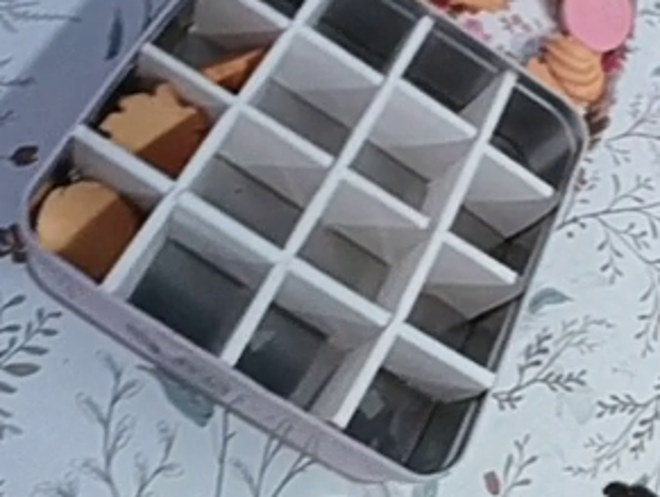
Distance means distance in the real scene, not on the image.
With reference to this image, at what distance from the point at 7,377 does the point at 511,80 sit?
0.247 meters

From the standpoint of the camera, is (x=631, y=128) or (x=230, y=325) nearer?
(x=230, y=325)

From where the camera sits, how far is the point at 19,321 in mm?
288

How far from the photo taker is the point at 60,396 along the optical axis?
11.24 inches

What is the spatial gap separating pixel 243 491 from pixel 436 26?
0.215 metres

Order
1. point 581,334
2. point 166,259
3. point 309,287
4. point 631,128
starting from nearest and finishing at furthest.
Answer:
1. point 309,287
2. point 166,259
3. point 581,334
4. point 631,128

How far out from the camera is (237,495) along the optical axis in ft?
0.970

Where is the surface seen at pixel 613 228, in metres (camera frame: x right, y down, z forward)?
(0.149, -0.008, 0.390)

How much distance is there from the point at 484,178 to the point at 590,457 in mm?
144

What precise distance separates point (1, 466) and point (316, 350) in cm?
13.4

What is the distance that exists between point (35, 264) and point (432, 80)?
0.204 metres

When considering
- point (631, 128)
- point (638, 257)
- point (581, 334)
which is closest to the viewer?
point (581, 334)

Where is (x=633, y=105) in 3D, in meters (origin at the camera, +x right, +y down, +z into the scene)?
(0.178, -0.079, 0.422)

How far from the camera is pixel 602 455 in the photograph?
1.149 feet

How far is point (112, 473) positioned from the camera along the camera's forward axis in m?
0.283

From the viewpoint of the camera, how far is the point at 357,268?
0.333 m

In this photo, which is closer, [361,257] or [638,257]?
[361,257]

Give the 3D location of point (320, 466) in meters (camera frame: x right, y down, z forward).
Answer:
(-0.003, 0.089, 0.310)

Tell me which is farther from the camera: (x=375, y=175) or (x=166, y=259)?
(x=375, y=175)

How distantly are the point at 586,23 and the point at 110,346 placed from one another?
305mm

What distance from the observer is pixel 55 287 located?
284mm

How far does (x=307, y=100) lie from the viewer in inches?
13.64

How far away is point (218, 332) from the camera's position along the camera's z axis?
0.305 metres
